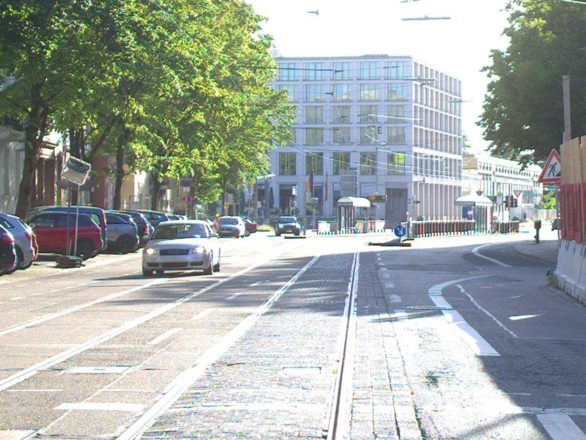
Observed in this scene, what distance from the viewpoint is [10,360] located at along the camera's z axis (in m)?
18.5

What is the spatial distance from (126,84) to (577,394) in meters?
51.3

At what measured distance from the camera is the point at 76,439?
39.7ft

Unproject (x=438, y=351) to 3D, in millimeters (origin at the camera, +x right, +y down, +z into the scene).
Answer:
(1582, 1417, 19758)

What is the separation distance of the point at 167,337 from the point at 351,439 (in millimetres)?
9603

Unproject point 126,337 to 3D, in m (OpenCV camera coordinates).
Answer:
(-1.95, 1.37, 21.58)

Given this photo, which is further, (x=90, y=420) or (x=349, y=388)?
(x=349, y=388)

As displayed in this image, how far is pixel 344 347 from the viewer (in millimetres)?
20076

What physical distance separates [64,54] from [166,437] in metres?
33.3

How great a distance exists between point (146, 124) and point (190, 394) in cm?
6498

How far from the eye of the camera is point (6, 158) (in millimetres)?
74867

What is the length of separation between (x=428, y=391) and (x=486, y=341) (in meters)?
6.06

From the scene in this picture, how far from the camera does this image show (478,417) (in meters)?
13.4

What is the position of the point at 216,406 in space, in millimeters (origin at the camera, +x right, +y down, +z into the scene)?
(-584, 1424, 14041)

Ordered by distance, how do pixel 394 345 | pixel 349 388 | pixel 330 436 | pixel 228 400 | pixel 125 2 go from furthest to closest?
pixel 125 2 → pixel 394 345 → pixel 349 388 → pixel 228 400 → pixel 330 436

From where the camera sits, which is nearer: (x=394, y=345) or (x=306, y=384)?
(x=306, y=384)

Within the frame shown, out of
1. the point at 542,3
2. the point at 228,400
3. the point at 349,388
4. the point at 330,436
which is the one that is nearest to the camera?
the point at 330,436

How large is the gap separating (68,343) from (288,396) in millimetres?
6332

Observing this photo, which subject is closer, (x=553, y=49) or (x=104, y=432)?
(x=104, y=432)

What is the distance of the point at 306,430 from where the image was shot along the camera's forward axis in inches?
494

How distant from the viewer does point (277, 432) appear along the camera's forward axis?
1244cm

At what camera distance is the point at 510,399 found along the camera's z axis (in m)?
14.8

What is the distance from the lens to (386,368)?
57.7ft
